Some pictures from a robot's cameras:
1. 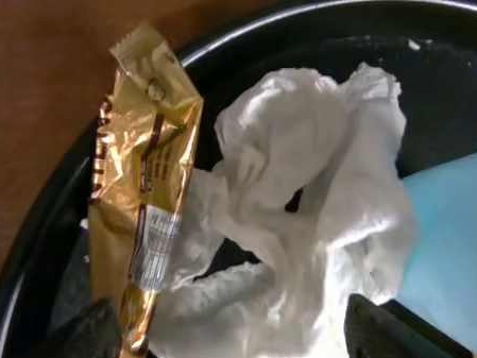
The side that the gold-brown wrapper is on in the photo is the left.
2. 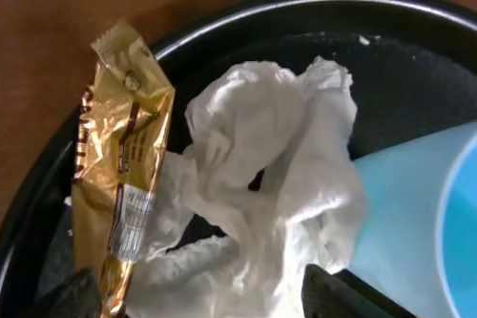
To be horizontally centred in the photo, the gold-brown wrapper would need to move right.
